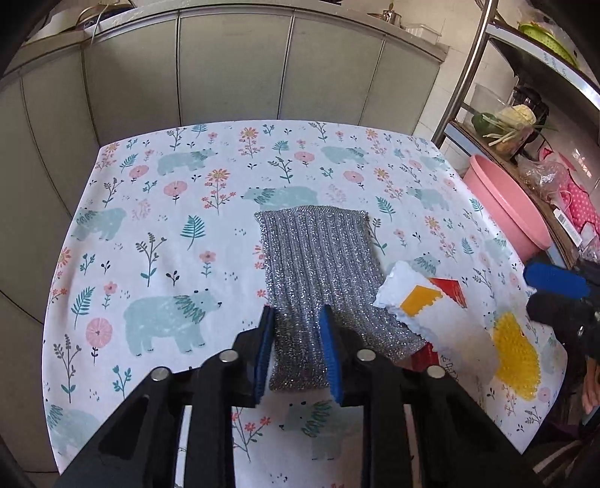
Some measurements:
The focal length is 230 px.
<question>How far is pixel (237,430) from where the picture was taken? (Unit: centimeters)</question>
<answer>9.1 cm</answer>
<question>I'm trying to figure out how much farther back the red packet at (450,288) is than the white wrapper at (430,311). Any idea? (Unit: centimeters)</question>
<answer>2.5 cm</answer>
<question>Is pixel (239,384) nearer the camera than pixel (397,180), or is it the reverse?</question>
<answer>pixel (239,384)</answer>
<question>Tell me how far into the scene the bear-print tablecloth at (169,225) sits, measured from the camera. (Unit: centimeters)</question>
<answer>15.8 cm</answer>
<question>At what distance from the camera does the silver glittery scouring cloth at (315,244) appear? (Unit: centimeters)</question>
<answer>16.1 cm</answer>
